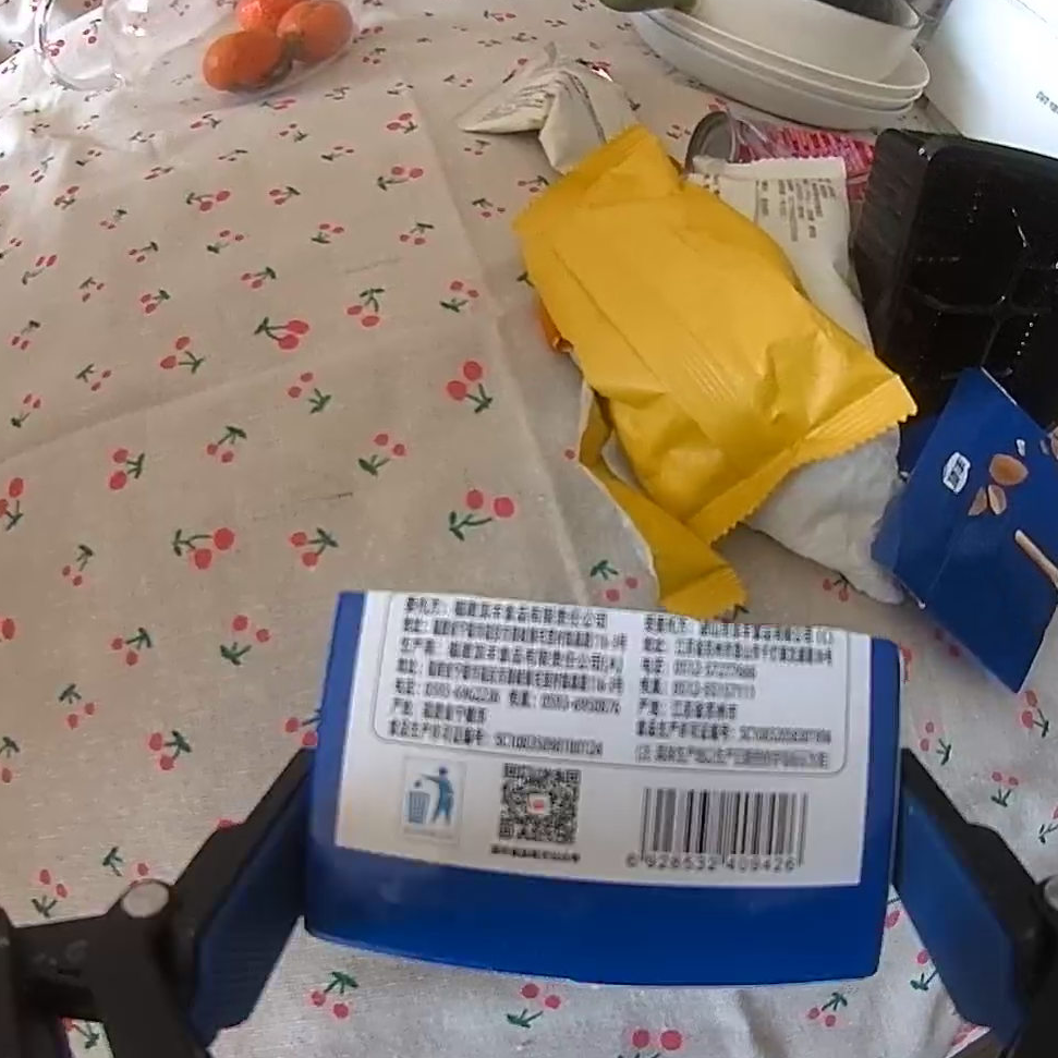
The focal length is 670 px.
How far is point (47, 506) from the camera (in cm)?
15.0
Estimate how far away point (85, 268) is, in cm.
17.6
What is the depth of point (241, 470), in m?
0.17
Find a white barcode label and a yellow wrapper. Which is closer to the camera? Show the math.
White barcode label: pixel (604, 764), depth ≈ 9.2 cm
Yellow wrapper: pixel (695, 326), depth ≈ 16.0 cm
Comparison: 9.2 < 16.0
Closer to the camera: white barcode label
